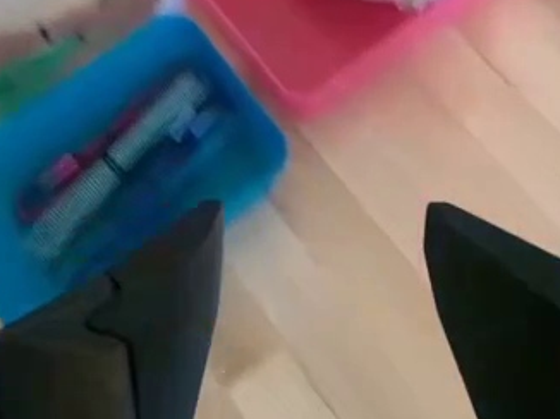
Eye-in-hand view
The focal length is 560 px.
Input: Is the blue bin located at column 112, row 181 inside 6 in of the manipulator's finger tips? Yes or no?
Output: no
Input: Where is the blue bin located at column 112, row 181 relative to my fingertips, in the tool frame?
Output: 4.8 in to the left; 4.2 in down; 9.5 in forward
